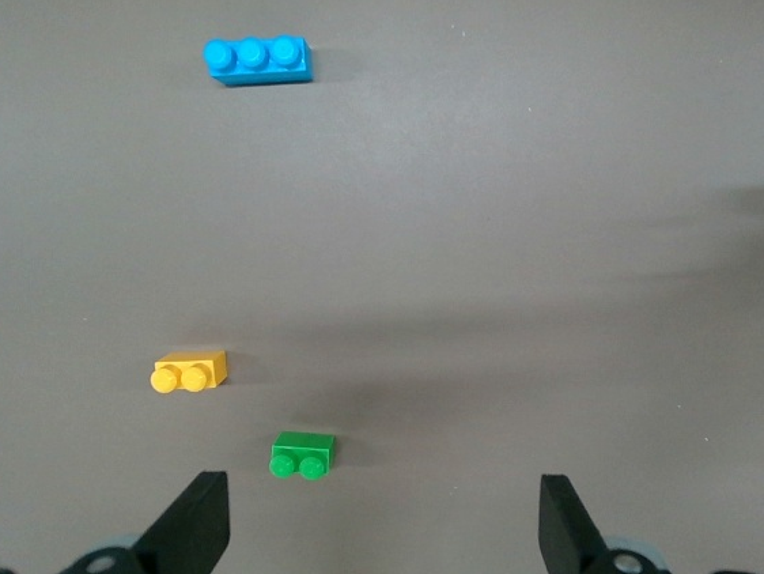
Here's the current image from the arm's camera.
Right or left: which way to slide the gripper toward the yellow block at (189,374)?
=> left
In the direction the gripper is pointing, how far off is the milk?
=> I can't spot any milk.
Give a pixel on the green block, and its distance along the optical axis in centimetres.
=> (303,456), 57.0 centimeters
